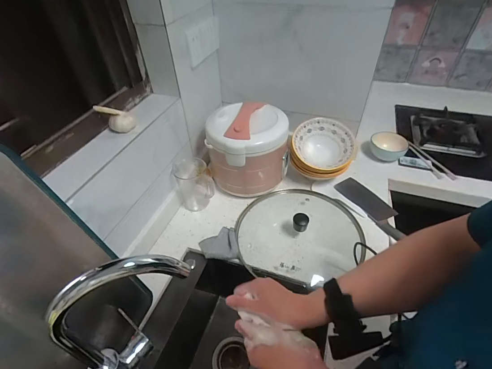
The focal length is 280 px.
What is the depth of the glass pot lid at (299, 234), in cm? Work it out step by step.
Endpoints: (236, 240), (366, 240)
Physical size ≈ 33.7 cm
Apparent size = 366 - 236 = 130 px
Depth = focal length × physical size / apparent size = 280 × 33.7 / 130 = 72.6 cm
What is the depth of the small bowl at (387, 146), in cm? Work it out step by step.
Endpoints: (369, 146), (408, 146)
Physical size ≈ 13.2 cm
Apparent size = 408 - 369 = 39 px
Depth = focal length × physical size / apparent size = 280 × 13.2 / 39 = 94.8 cm
